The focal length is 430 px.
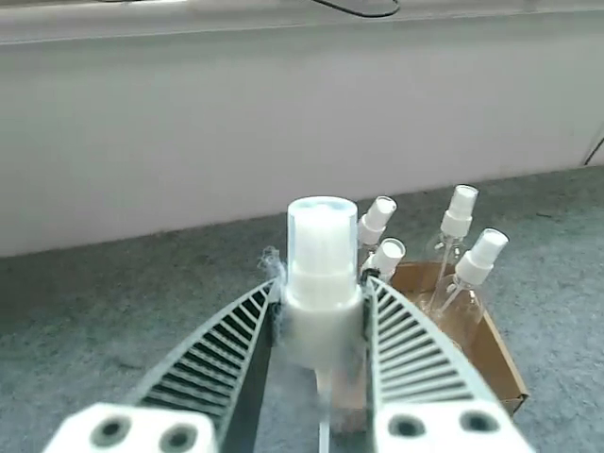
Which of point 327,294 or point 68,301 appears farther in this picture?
point 68,301

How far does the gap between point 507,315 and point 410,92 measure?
280mm

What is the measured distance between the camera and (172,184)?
0.51 meters

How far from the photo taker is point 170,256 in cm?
50.6

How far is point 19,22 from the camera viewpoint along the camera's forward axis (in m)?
0.35

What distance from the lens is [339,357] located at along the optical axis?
12.5cm

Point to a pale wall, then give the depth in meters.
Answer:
[283, 124], 0.502 meters

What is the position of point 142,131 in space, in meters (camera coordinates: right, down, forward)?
(-0.172, -0.101, 0.462)

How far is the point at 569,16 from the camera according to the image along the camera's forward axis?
51.8 cm

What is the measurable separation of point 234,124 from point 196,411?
43.2cm

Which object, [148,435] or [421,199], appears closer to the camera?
[148,435]

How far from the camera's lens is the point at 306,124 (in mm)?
510

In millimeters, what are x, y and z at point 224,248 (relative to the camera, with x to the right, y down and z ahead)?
(-94, 28, 516)

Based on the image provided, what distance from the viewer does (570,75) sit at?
57.4 centimetres

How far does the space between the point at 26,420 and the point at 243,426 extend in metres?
0.36

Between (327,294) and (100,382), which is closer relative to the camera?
(327,294)

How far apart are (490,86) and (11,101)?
1.778 feet

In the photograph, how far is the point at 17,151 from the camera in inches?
17.22
